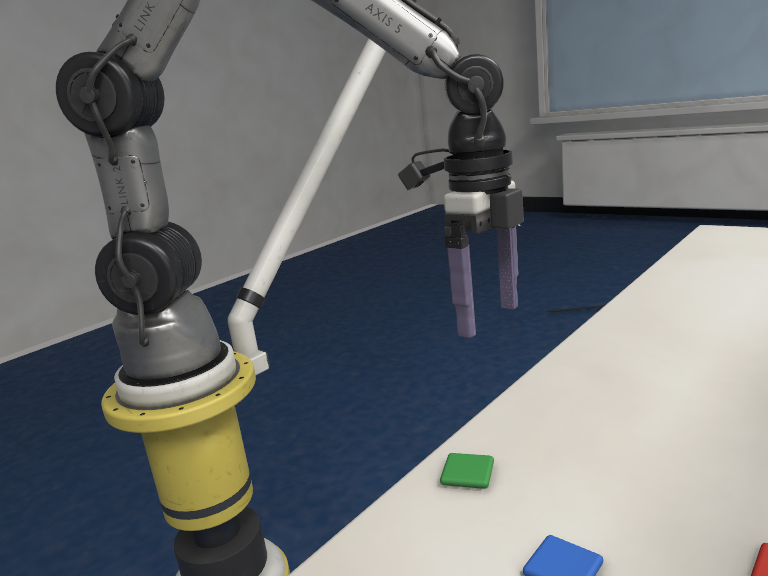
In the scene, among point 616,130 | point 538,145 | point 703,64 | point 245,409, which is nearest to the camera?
point 245,409

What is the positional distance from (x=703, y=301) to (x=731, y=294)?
6.2 cm

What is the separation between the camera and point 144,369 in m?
0.659

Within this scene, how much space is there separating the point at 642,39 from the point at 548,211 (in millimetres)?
1539

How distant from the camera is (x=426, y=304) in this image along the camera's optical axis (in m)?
3.448

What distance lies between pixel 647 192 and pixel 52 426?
4050mm

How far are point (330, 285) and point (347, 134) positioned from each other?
6.162 ft

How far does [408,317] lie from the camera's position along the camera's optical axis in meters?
3.286

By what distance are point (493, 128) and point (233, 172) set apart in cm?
415.2

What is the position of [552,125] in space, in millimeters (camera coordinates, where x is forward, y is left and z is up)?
(5255, -1469, 1417)

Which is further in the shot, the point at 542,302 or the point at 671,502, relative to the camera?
the point at 542,302

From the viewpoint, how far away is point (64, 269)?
3660 mm

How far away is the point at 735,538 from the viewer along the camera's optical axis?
0.551 meters

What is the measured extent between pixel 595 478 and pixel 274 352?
251.7 centimetres

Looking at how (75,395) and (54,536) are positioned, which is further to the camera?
(75,395)

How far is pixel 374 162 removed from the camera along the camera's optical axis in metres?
5.645

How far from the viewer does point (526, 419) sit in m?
0.784

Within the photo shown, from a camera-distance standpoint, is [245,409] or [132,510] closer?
[132,510]

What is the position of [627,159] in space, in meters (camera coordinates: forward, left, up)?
(4.457, -1.801, 0.950)

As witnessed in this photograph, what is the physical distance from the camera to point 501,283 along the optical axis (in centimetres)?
69.5

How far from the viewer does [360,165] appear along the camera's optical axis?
550.7cm

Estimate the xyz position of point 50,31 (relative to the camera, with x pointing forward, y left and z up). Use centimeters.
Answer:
(345.4, 191.1, 147.0)

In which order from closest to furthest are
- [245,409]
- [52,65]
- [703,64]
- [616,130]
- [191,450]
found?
[191,450] → [245,409] → [52,65] → [703,64] → [616,130]
